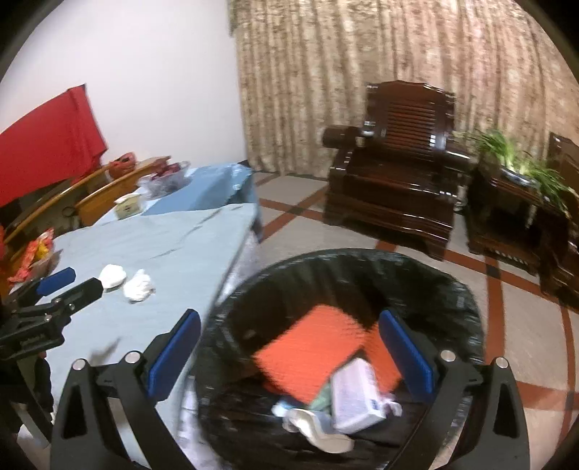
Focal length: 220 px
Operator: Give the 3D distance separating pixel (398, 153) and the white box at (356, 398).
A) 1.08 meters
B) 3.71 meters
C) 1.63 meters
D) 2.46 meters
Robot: C
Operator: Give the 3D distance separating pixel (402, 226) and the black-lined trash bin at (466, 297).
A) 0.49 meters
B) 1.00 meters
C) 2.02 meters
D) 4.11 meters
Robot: B
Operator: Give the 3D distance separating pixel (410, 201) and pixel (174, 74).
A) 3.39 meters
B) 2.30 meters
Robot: B
